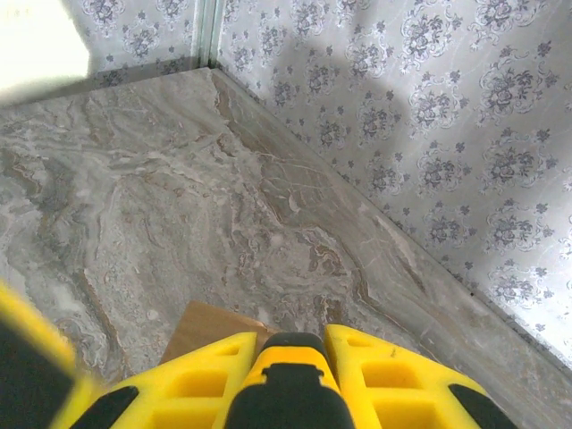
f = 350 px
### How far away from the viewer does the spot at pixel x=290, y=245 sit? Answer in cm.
45.0 cm

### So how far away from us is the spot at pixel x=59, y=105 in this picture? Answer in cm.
49.0 cm

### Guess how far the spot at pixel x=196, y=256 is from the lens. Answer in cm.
40.2 cm

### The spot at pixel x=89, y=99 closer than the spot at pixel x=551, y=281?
no

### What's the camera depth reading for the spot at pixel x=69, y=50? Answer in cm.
8.5 cm

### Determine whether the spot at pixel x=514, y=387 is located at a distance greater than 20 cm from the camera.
yes

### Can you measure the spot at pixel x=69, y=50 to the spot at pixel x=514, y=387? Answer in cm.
52.2 cm

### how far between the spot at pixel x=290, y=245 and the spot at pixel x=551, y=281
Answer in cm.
32.9 cm

